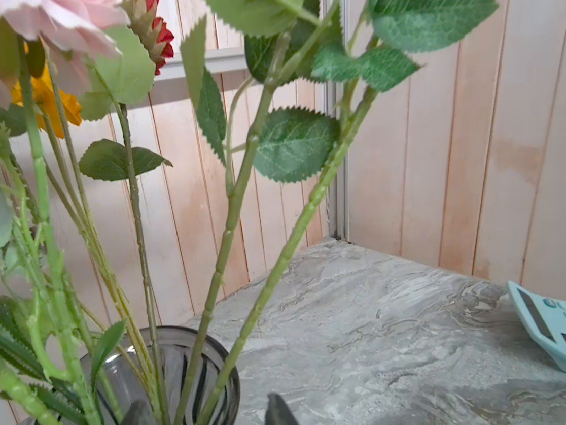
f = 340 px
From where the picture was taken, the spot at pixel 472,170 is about 67.1 cm away.
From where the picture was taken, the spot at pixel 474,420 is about 39.5 cm away.
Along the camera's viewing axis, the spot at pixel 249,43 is 13.4 cm out.
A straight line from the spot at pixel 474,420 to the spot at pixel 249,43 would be 41.9 cm long.
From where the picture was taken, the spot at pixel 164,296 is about 50.3 cm away.
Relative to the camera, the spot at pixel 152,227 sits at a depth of 47.4 cm.
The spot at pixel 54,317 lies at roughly 14.1 cm from the camera.
